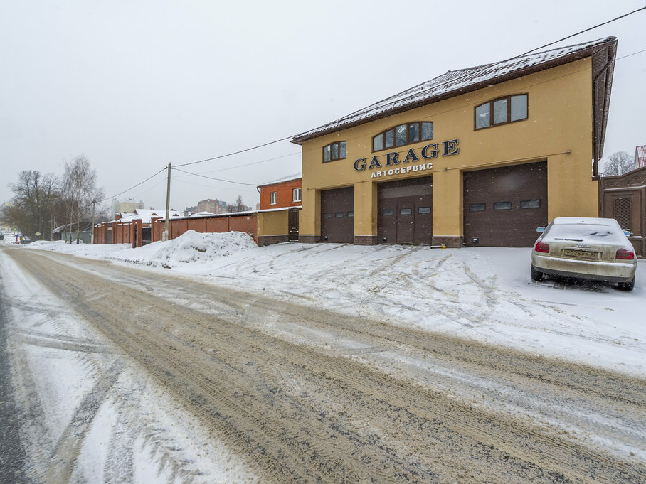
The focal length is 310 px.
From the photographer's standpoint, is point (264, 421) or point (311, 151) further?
point (311, 151)

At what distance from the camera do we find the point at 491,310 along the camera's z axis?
5.17 meters

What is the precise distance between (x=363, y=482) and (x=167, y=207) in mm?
23052

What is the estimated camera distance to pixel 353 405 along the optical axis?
2.37 metres

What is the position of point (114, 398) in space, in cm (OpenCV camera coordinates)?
(-170, 127, 247)

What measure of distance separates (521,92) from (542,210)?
15.0 feet

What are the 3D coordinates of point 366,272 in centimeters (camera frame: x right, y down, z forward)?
(132, 92, 922)

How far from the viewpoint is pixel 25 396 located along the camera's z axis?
8.42 feet

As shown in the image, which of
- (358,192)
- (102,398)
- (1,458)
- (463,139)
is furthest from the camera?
(358,192)

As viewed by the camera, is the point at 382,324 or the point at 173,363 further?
the point at 382,324

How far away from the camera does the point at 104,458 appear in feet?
5.95

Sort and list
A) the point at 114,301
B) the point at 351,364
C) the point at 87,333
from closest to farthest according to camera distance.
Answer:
the point at 351,364 < the point at 87,333 < the point at 114,301

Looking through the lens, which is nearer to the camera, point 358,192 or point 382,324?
point 382,324

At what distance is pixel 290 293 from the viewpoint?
6796 mm

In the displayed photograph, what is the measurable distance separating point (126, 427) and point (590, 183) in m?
13.6

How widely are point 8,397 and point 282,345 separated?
2.43m

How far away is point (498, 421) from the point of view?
7.11ft

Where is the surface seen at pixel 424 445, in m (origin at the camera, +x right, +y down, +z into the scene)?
(0.63, 1.27, 1.90)

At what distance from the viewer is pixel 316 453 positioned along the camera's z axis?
184 cm

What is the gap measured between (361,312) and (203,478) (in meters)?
3.76

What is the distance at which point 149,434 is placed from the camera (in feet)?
6.64

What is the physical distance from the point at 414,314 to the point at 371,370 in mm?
2283

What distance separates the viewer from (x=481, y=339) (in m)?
3.88
